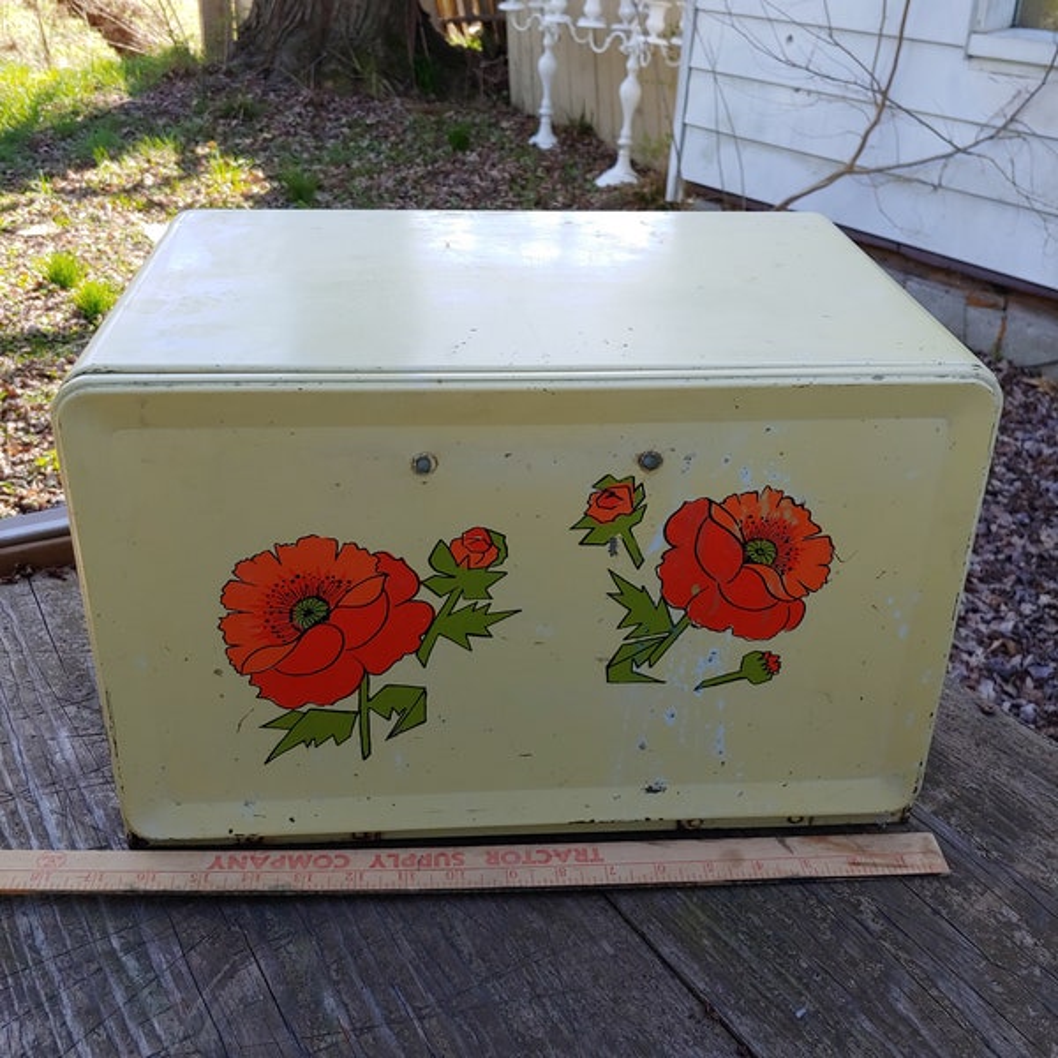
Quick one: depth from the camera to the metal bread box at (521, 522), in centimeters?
73.6 cm
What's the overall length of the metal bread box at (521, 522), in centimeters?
39.5 cm
